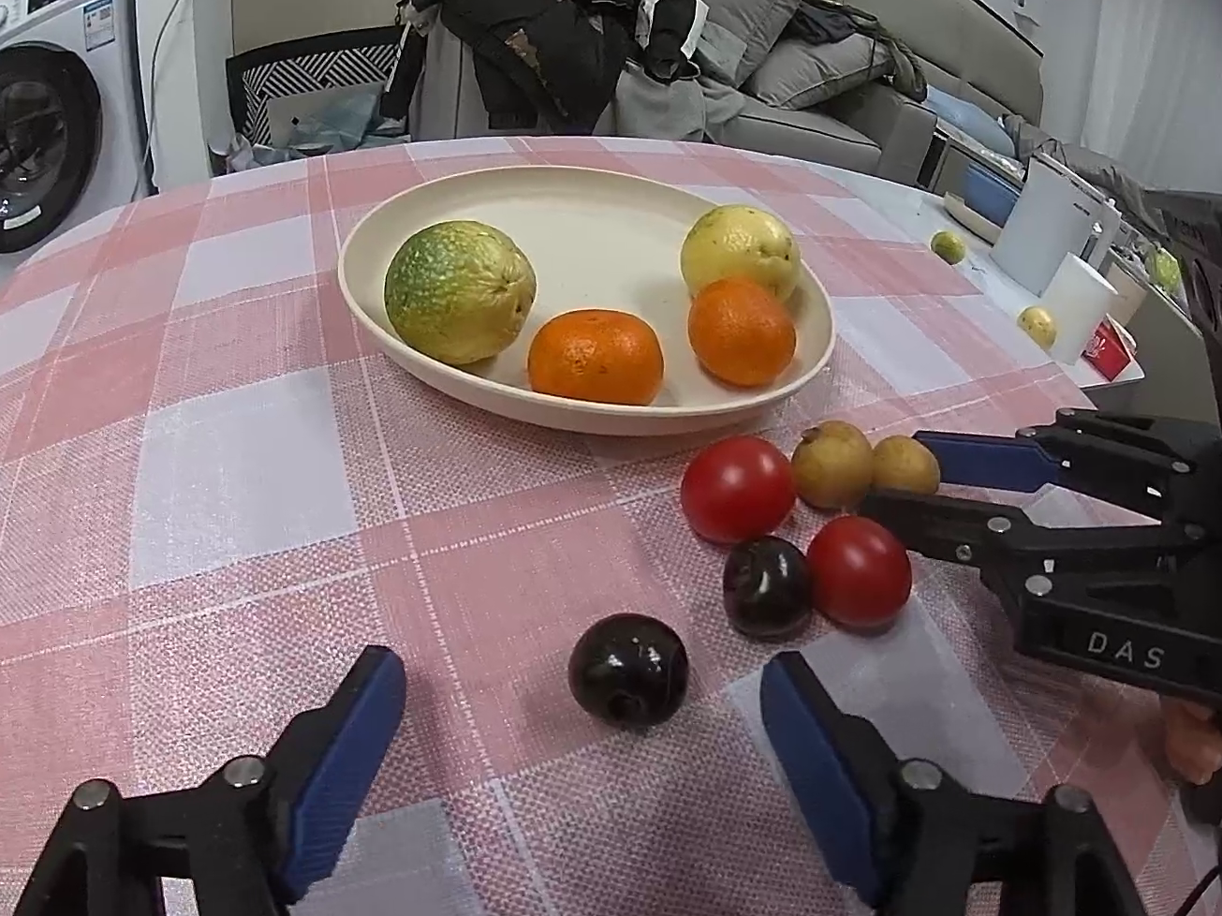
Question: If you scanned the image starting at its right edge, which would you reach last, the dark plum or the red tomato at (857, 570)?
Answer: the dark plum

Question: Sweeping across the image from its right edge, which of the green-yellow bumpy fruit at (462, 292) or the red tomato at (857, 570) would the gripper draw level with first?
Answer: the red tomato

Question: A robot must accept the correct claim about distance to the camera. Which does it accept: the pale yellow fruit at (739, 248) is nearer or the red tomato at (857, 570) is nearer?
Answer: the red tomato is nearer

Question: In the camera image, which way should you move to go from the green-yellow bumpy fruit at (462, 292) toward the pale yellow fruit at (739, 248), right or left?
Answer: right

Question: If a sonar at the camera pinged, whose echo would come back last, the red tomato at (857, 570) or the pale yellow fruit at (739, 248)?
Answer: the pale yellow fruit

